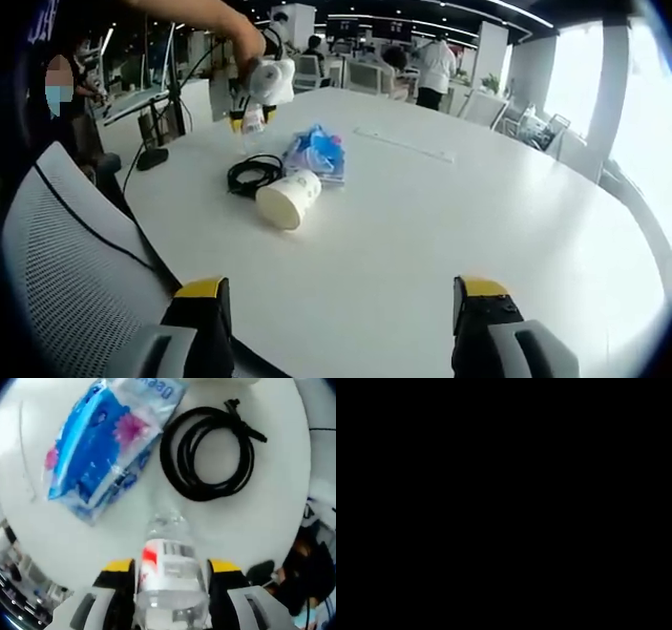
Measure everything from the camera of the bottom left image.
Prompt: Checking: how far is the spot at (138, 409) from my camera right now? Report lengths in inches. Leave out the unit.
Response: 3.6

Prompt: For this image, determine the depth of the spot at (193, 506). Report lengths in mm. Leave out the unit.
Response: 171

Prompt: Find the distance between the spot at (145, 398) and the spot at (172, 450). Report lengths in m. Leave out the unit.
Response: 0.065

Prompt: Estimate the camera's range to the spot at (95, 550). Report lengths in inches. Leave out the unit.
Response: 8.7

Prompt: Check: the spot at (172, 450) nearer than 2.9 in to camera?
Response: No

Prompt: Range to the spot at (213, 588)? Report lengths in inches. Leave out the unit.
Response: 2.6

